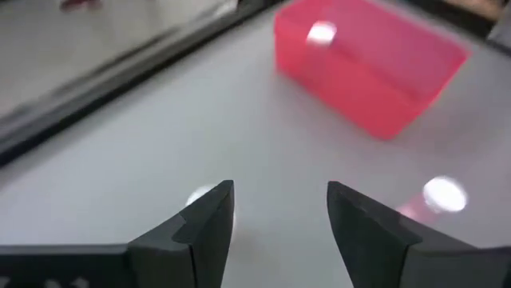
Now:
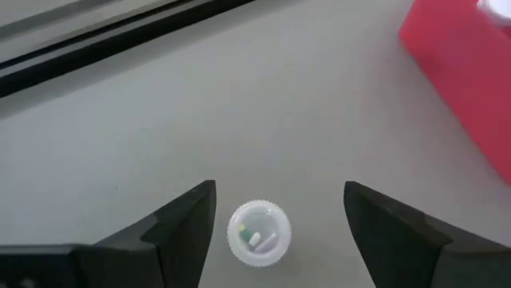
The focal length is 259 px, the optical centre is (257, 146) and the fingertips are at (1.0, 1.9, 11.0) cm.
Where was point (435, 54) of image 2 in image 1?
[303, 71]
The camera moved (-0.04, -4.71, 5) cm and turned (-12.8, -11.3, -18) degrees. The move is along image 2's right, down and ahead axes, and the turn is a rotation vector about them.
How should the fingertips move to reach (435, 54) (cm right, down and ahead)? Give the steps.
In image 1: (303, 71)
Lens distortion: small
Without the rotation = (303, 71) rotated by (12.8, 11.3, 18) degrees = (400, 26)
Parallax in x = 400 - 435 = -35 px
Pixels from centre = 400 - 257 = 143 px
Depth = (focal length * move right - pixels from centre * move ahead) / parallax = (259 * (-0.04) - 143 * 5) / (-35) = (-10.36 - 715) / (-35) = -725.36 / (-35) = 20.7 cm
Right of the camera ≈ 14.4 cm
Down from the camera ≈ -7.5 cm
Offset = (right, down, depth) - fingertips = (14.4, -7.5, 20.7) - (1.0, 1.9, 11.0) = (13.4, -9.4, 9.7) cm
Would the fingertips close on that exact spot? no
